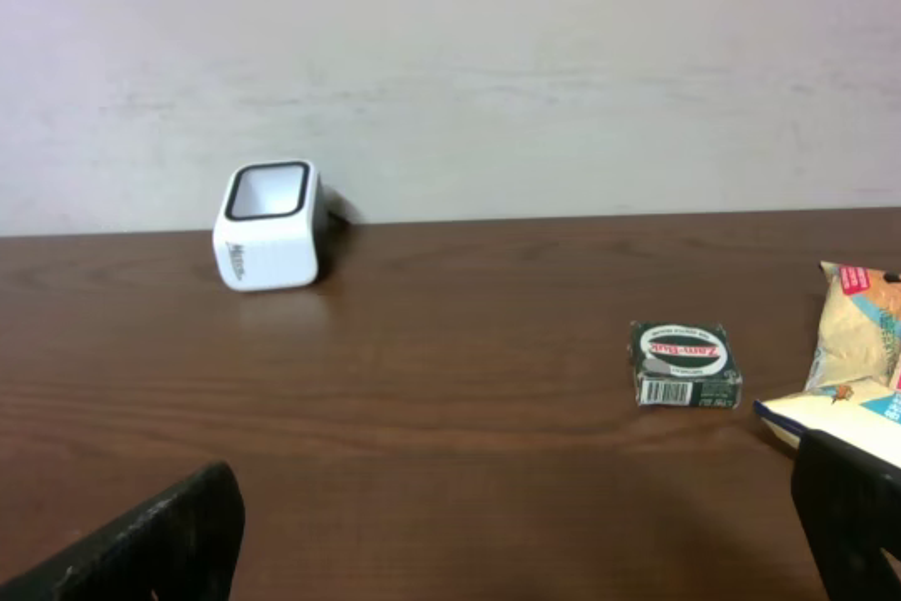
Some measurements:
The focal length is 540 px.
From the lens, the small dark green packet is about 0.342 meters away.
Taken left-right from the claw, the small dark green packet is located 0.115 meters to the right.
